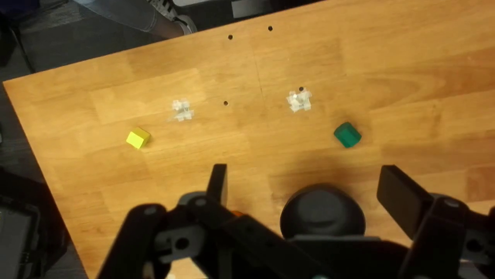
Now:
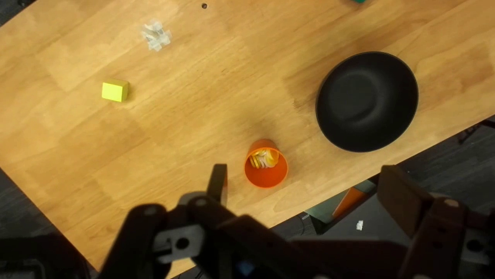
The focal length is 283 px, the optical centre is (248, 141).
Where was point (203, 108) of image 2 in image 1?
[200, 173]
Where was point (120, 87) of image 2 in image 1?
[142, 139]
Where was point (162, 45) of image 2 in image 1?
[184, 118]
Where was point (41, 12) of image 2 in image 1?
[104, 65]
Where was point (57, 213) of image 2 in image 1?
[64, 204]
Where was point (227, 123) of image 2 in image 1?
hidden
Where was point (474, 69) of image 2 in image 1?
hidden
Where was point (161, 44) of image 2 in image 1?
[184, 118]
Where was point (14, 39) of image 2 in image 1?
[78, 75]
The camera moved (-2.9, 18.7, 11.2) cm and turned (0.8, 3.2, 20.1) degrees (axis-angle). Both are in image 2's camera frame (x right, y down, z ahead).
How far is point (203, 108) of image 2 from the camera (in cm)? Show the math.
In image 1: (200, 173)
Lens distortion: small
Without the rotation = (200, 173) rotated by (-0.8, -3.2, -20.1) degrees = (199, 195)
Disparity in y = 195 − 108 = 87 px
Pixels from centre = 195 − 141 = 54 px
Depth = (focal length × move down − pixels from centre × move ahead) / disparity = (283 × 18.7 − 54 × 11.2) / 87 = (5292.1 − 604.8) / 87 = 4687.3 / 87 = 53.9 cm
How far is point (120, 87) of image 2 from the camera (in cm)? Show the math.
In image 1: (142, 139)
Lens distortion: small
Without the rotation = (142, 139) rotated by (-0.8, -3.2, -20.1) degrees = (130, 183)
Disparity in y = 183 − 87 = 96 px
Pixels from centre = 183 − 141 = 42 px
Depth = (focal length × move down − pixels from centre × move ahead) / disparity = (283 × 18.7 − 42 × 11.2) / 96 = (5292.1 − 470.4) / 96 = 4821.7 / 96 = 50.2 cm
